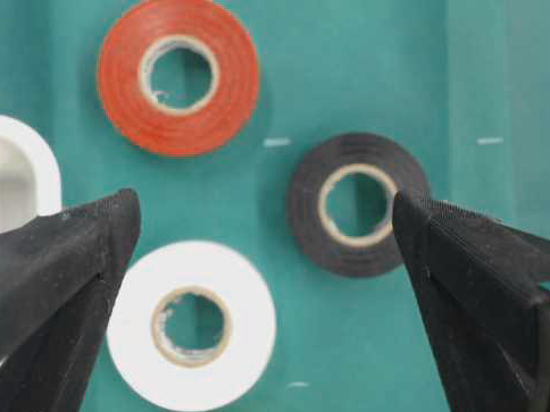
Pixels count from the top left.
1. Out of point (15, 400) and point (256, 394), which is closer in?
point (15, 400)
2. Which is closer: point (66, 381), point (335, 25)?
point (66, 381)
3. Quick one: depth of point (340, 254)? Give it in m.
0.338 m
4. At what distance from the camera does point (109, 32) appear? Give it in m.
0.334 m
